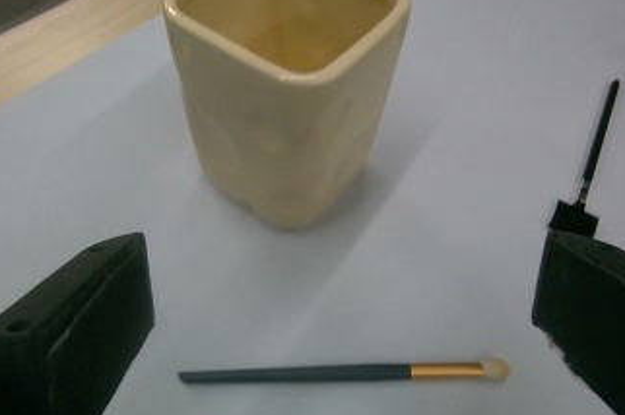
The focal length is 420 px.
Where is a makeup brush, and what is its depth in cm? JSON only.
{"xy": [492, 369], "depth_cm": 20.1}
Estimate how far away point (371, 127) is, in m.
0.210
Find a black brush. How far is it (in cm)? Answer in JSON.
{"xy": [571, 220], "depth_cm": 24.9}
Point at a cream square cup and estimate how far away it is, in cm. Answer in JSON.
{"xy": [286, 51], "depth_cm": 23.2}
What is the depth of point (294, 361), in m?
0.199
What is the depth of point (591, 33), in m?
0.351
